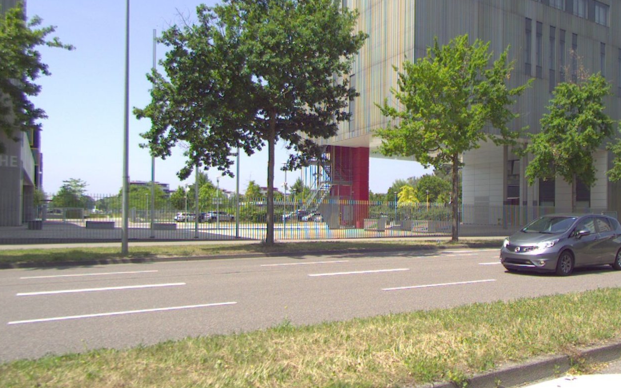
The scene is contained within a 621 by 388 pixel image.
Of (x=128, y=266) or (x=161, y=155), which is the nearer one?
(x=128, y=266)

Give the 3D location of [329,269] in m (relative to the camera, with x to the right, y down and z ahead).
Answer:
(0.49, 1.80, 12.14)

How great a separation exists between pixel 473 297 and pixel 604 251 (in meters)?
6.98

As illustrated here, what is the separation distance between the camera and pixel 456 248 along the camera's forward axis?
19.6m

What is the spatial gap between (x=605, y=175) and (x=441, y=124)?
93.6 ft

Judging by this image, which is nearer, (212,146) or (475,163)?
(212,146)

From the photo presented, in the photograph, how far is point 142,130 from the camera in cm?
1900

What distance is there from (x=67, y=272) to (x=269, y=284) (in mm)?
5764

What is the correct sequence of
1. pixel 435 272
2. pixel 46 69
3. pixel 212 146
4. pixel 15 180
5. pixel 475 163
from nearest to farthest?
pixel 435 272 < pixel 46 69 < pixel 212 146 < pixel 15 180 < pixel 475 163

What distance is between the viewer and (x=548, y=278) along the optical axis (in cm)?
998

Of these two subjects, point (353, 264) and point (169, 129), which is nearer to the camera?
point (353, 264)

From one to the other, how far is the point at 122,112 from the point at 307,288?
1133 centimetres

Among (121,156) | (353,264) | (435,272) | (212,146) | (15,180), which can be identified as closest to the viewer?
(435,272)

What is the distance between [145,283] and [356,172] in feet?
113

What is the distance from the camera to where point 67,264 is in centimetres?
1416

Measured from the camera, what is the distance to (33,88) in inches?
631

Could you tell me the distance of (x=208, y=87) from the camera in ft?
60.4

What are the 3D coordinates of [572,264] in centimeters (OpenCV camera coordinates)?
(706, 183, 1268)

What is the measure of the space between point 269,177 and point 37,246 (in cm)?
861

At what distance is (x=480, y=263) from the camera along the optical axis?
43.7 feet

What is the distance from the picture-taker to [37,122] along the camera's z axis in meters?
15.8

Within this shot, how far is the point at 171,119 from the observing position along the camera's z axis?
19.1 m

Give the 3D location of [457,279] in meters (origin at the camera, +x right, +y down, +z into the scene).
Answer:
(3.08, 1.72, 10.07)
